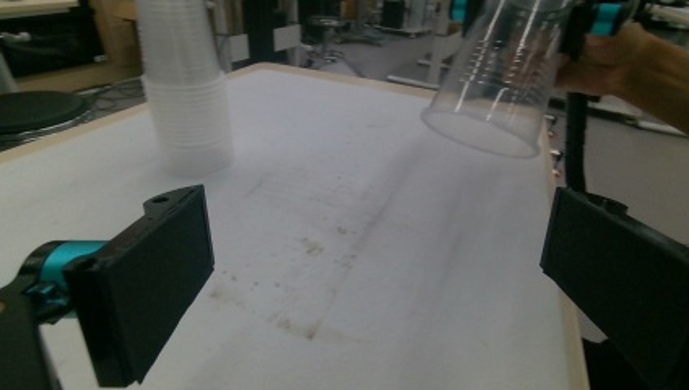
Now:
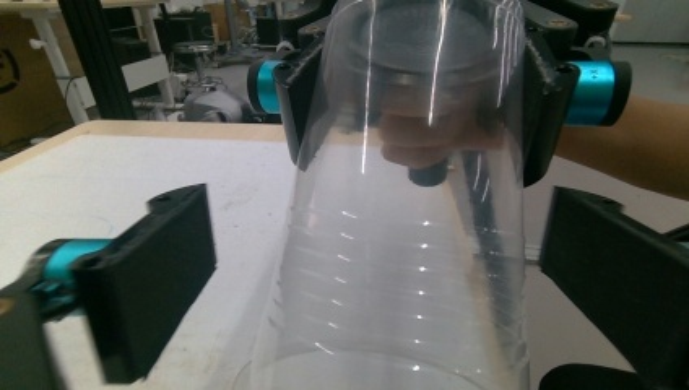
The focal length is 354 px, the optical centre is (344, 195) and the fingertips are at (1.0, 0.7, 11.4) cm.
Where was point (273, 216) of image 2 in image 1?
[403, 137]
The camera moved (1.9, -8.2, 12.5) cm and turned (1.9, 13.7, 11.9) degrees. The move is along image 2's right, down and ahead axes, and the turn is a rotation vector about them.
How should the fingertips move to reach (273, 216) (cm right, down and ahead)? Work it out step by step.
In image 1: (403, 137)
Lens distortion: small
Without the rotation = (403, 137) rotated by (-1.9, -13.7, -11.9) degrees = (306, 147)
Shift in y = 147 - 216 = -69 px
Pixels from centre = 147 - 195 = -48 px
Depth = (focal length * move down - pixels from centre * move ahead) / shift = (354 * (-8.2) - (-48) * 12.5) / (-69) = (-2902.8 - (-600)) / (-69) = -2302.8 / (-69) = 33.4 cm
Right of the camera = (x - centre x) * depth / focal length = (273 - 344) * 33.4 / 354 = -6.7 cm
Down from the camera = (y - centre y) * depth / focal length = (216 - 195) * 33.4 / 354 = 2.0 cm
Offset = (right, down, depth) - fingertips = (-6.7, 2.0, 33.4) - (1.0, 0.7, 11.4) = (-7.7, 1.3, 22.0) cm
Between the fingers? no
